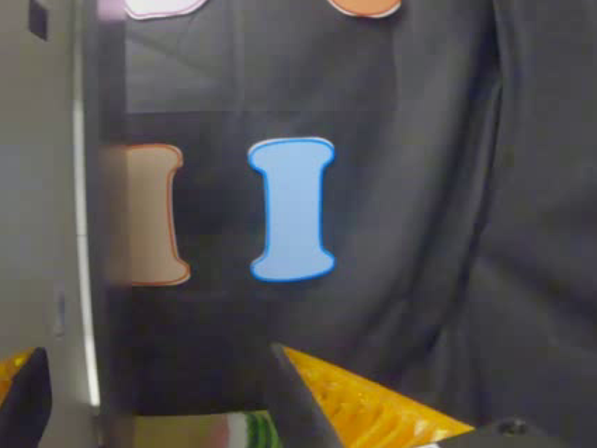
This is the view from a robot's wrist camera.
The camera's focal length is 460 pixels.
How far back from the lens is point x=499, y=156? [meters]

0.768

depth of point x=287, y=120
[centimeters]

76.6

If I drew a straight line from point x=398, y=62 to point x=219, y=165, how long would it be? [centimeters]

37.7

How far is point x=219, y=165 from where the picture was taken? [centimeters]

77.7

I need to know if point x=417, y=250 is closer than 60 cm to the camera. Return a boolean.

false

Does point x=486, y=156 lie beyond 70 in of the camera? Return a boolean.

false

